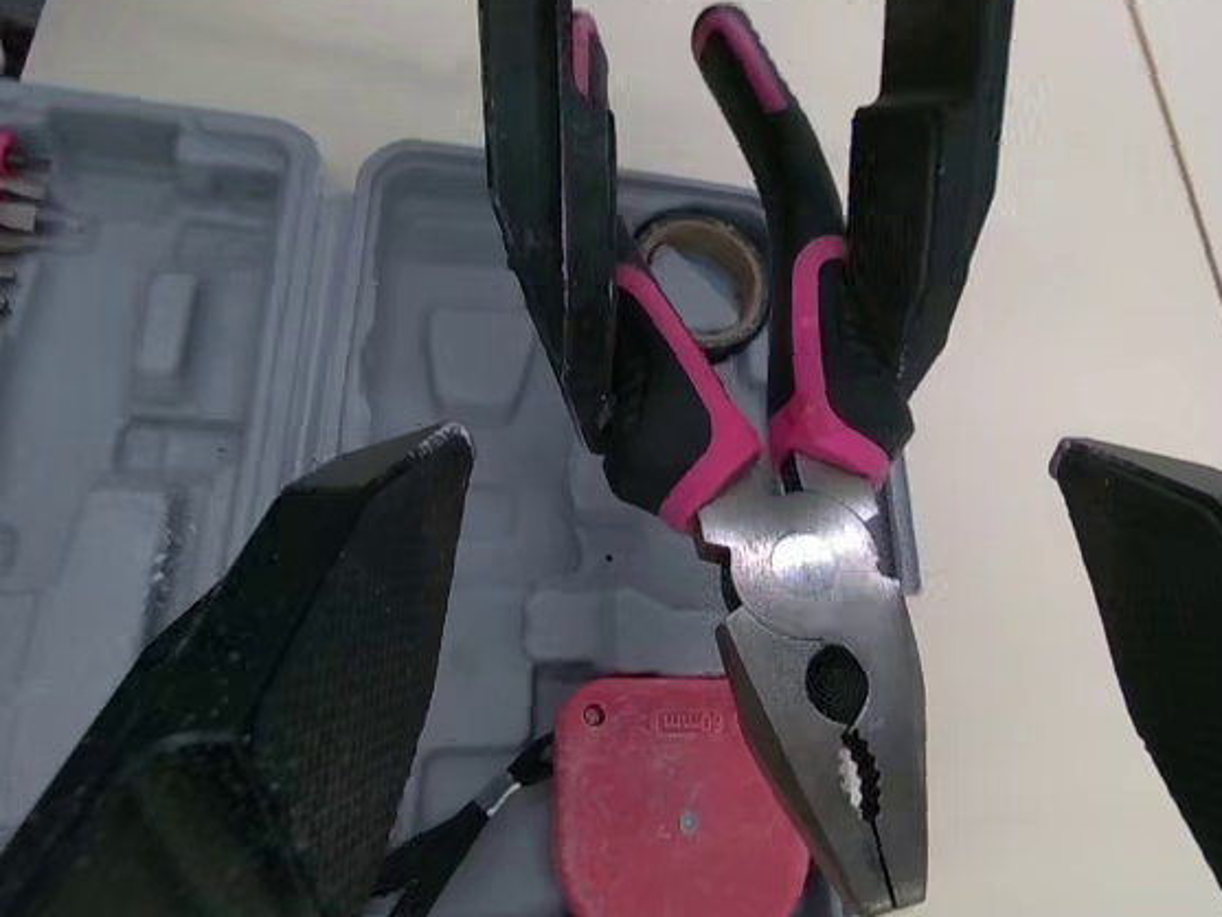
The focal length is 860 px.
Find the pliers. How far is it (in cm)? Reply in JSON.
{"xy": [817, 641], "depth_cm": 10.9}
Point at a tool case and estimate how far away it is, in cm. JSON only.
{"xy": [222, 323], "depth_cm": 20.2}
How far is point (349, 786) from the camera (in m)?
0.067
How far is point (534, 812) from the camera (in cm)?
18.4
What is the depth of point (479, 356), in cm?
21.9
